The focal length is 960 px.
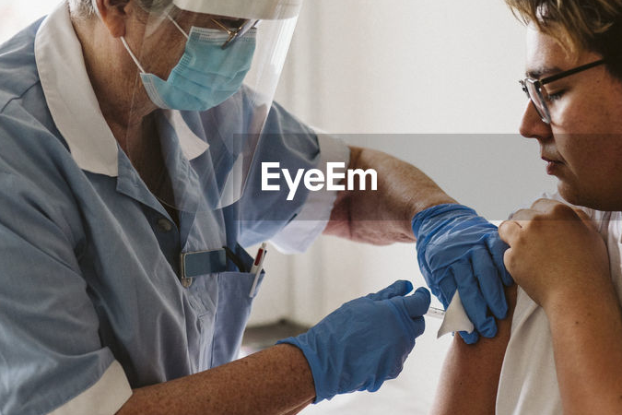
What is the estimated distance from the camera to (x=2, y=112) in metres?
1.23

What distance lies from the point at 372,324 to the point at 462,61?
1.21 m

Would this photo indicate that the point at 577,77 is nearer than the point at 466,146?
Yes

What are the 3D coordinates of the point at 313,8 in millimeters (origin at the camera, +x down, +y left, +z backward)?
(-608, -9, -2930)

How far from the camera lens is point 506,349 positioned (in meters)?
1.24

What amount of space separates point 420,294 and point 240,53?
1.46ft

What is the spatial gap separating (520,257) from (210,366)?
617 mm

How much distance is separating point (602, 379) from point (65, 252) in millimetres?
653

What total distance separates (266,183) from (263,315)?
4.60 feet

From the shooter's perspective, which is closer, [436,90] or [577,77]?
[577,77]

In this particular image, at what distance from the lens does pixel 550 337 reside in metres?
1.18

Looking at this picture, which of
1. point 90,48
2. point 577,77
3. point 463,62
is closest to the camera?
point 577,77

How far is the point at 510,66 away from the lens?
224cm

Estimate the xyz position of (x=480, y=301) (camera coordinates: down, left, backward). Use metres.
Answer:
(0.13, -0.23, -1.27)

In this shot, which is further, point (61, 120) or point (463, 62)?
point (463, 62)

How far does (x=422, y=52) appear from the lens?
2.54 metres

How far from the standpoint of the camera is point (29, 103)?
130cm

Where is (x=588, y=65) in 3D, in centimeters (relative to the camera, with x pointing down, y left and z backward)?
(-17, -33, -110)

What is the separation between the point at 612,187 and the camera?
113cm

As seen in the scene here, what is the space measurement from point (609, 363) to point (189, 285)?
67 cm

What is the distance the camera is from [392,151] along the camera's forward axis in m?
2.71

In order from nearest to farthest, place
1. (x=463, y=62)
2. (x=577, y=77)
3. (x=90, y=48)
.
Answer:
(x=577, y=77), (x=90, y=48), (x=463, y=62)

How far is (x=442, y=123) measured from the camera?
2487 millimetres
